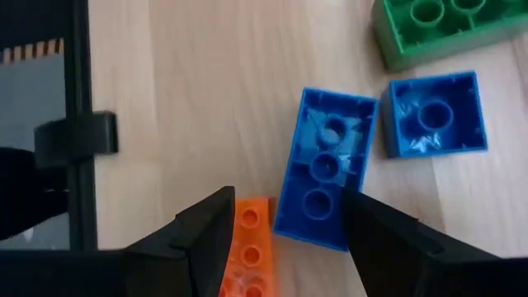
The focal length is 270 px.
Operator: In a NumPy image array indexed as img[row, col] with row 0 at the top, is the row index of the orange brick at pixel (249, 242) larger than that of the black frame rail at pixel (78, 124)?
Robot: Yes
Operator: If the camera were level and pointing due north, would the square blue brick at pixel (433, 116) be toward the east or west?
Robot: East
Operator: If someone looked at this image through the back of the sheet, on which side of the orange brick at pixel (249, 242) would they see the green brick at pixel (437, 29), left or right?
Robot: Left
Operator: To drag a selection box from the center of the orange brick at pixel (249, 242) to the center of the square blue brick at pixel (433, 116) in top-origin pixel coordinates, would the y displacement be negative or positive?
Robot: Negative
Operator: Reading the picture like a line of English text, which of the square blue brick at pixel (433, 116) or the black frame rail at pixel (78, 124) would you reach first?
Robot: The black frame rail
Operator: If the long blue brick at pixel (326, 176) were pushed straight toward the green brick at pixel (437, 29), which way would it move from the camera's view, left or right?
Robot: Right
